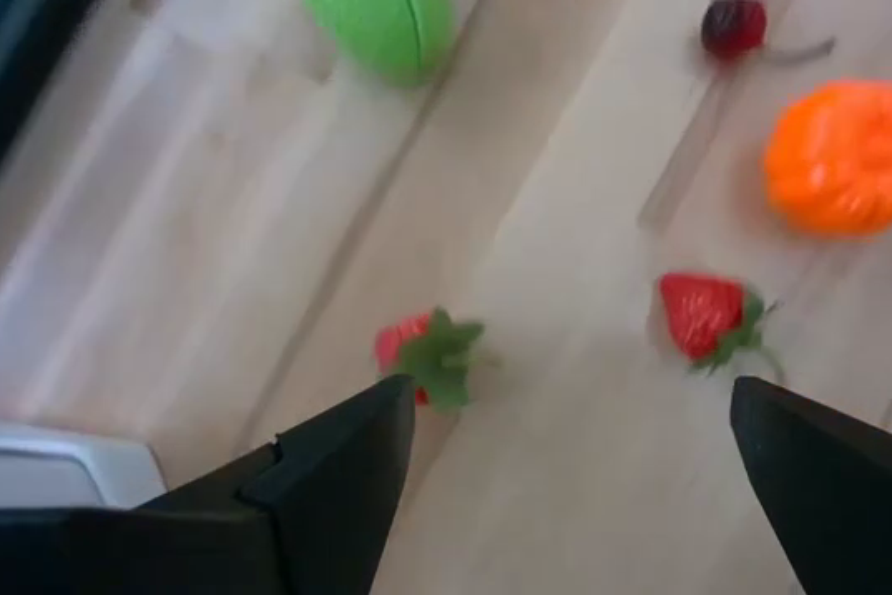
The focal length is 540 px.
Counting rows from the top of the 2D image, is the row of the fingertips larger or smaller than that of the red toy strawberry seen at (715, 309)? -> larger
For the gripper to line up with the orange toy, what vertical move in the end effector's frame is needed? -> up: 4.2 centimeters
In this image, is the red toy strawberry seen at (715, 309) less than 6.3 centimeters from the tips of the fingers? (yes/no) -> no
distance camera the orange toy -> 16.8 centimeters
